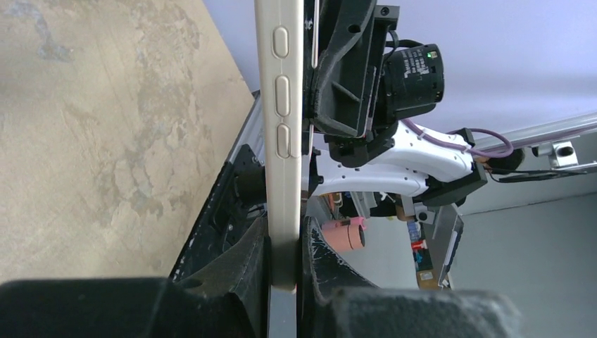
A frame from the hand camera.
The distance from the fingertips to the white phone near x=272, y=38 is 9.3 cm.
